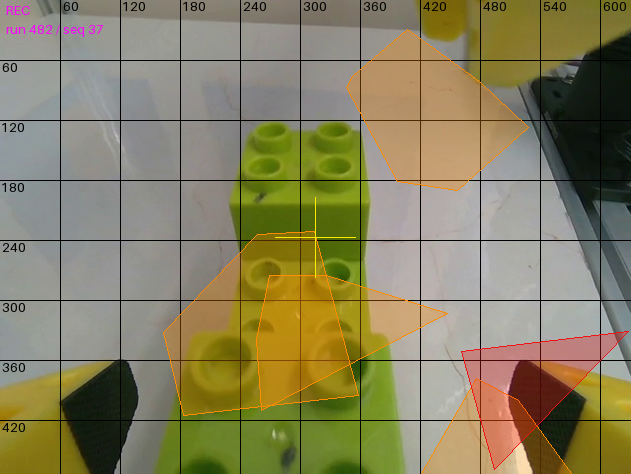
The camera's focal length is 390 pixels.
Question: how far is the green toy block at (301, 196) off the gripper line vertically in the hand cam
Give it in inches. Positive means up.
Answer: 1.5

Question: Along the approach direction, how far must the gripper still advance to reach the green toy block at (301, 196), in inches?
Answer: 0.9

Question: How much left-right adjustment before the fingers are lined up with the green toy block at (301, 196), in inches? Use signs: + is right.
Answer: -0.2

